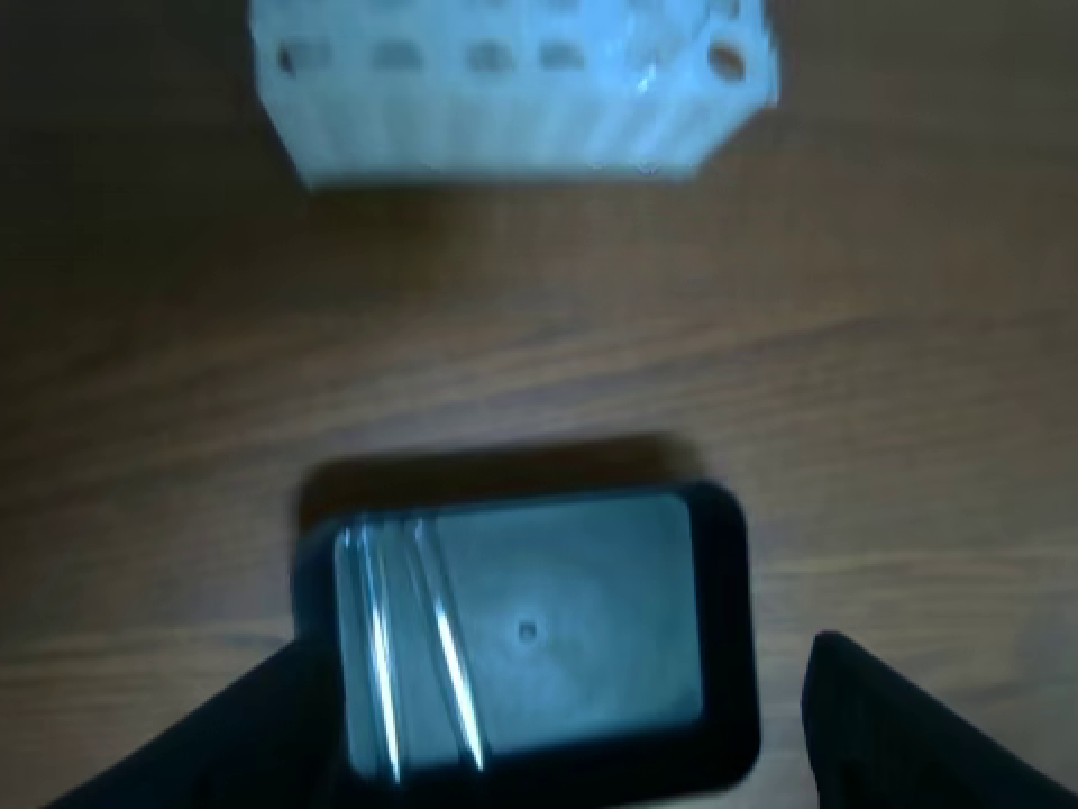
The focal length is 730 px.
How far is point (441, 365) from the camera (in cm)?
32.8
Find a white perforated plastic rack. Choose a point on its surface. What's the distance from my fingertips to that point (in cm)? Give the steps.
Where the fingertips would meet: at (570, 676), depth ≈ 9.6 cm
White perforated plastic rack: at (421, 91), depth ≈ 25.6 cm
Ahead = object depth - fingertip depth = 25.6 - 9.6 = 16.0 cm
Right of the fingertips ≈ -5.2 cm
Down from the fingertips ≈ -14.7 cm
Distance = √(ahead² + right² + down²) = √(16.0² + (-5.2)² + (-14.7)²) = 22.3 cm
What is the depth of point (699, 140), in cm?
31.4
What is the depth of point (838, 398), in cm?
36.6
